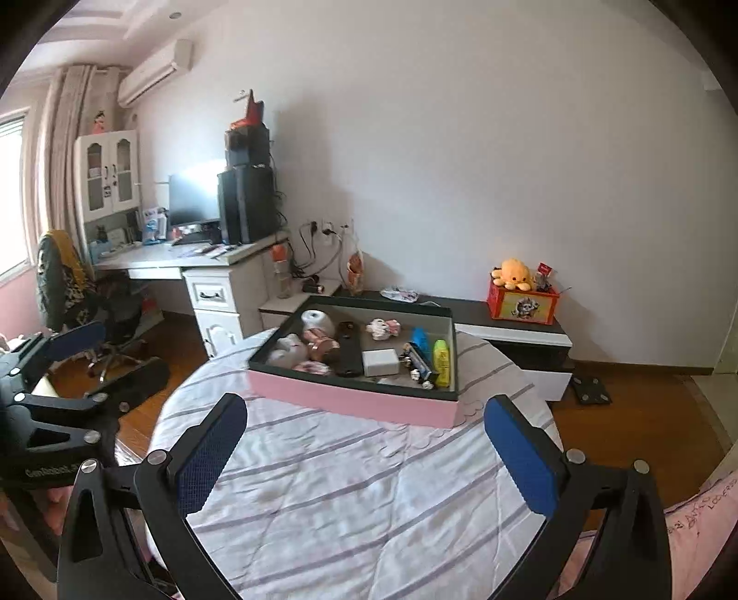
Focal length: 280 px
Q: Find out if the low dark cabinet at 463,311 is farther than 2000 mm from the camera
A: no
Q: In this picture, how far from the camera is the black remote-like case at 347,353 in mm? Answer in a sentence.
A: The black remote-like case at 347,353 has a depth from the camera of 436 mm.
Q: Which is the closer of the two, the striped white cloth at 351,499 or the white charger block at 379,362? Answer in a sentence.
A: Looking at the striped white cloth at 351,499 and the white charger block at 379,362, the camera sits closer to the striped white cloth.
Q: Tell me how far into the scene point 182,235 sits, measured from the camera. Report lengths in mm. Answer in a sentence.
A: In this image, the depth of point 182,235 is roughly 1561 mm.
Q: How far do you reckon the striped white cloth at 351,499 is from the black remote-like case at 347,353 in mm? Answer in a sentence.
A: Measured in 3D, the distance from the striped white cloth at 351,499 to the black remote-like case at 347,353 is 234 mm.
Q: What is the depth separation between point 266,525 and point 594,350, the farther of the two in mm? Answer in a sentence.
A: Along the viewing axis, point 594,350 lies beyond point 266,525 by 1100 mm.
